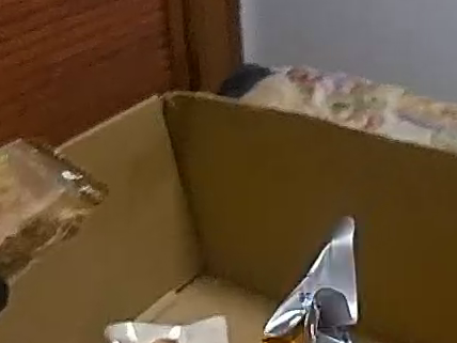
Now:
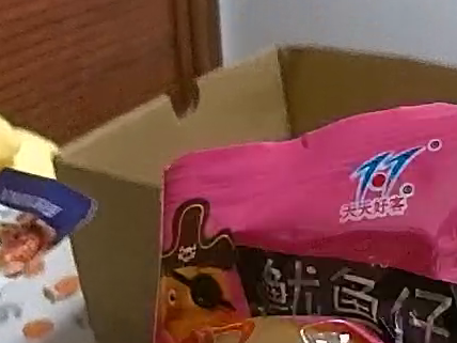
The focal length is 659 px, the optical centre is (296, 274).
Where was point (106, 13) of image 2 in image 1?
[82, 3]
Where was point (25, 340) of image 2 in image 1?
out of view
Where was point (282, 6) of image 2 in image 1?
out of view
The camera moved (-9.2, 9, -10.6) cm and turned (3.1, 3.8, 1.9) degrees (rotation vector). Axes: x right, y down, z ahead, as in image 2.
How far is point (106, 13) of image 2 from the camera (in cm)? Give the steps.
Same point in image 1: (82, 3)
Lens distortion: too large to triangulate
Depth by eye ≈ 110.5 cm
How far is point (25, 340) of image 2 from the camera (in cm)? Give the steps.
Same point in image 1: out of view, so can't triangulate
Depth by eye ≈ 38.2 cm
